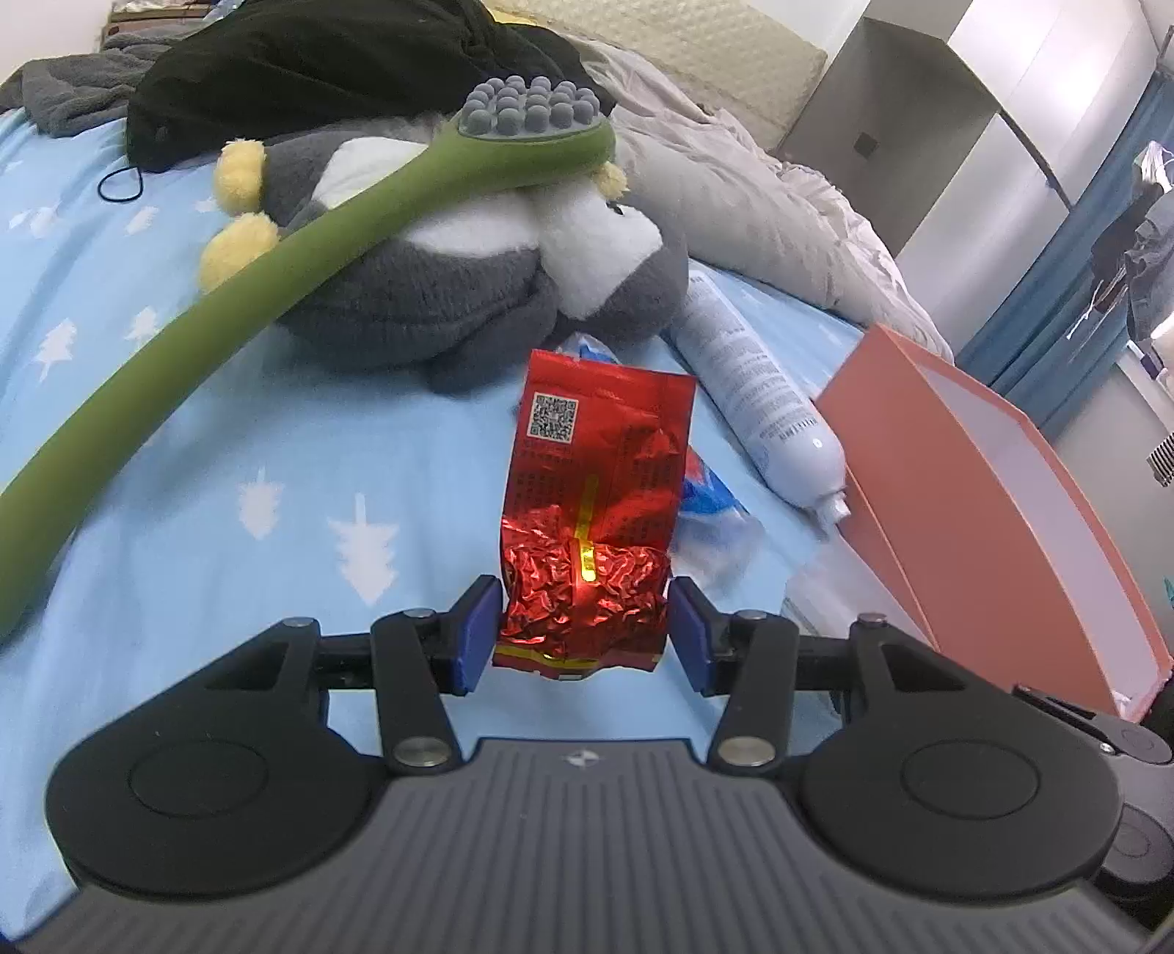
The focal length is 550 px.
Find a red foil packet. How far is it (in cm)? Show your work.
Pixel: (595, 514)
Opposite edges: (569, 679), (611, 364)
Apparent span = √((611 − 569)² + (679 − 364)²) = 318 px
Actual span ≈ 9.1 cm
Distance from the camera = focal length × actual span / apparent span = 550 × 9.1 / 318 = 15.7 cm
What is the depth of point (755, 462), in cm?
36.5
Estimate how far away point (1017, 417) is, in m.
0.476
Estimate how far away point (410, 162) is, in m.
0.234
